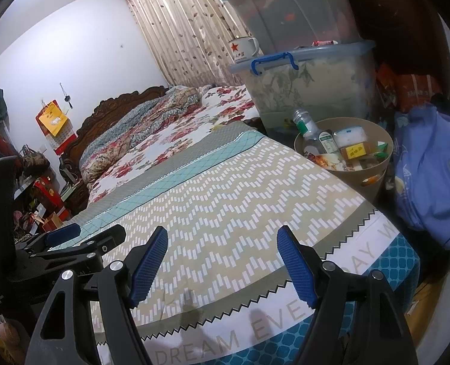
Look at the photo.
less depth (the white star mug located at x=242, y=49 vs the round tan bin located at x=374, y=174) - The round tan bin.
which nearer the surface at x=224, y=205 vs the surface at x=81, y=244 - The surface at x=81, y=244.
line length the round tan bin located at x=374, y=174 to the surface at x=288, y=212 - 18 cm.
